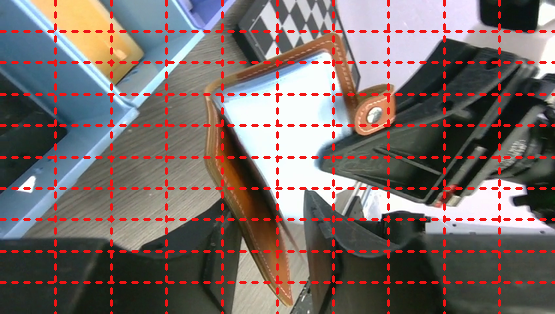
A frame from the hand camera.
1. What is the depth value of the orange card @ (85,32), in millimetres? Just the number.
170
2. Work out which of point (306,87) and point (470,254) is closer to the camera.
point (470,254)
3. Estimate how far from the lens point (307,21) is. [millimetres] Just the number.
446
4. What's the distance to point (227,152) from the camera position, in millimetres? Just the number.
120
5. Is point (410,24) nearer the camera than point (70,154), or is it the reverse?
point (70,154)
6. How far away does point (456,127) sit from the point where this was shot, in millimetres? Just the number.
174
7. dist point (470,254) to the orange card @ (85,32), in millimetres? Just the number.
215
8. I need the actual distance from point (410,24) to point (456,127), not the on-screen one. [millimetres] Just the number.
543
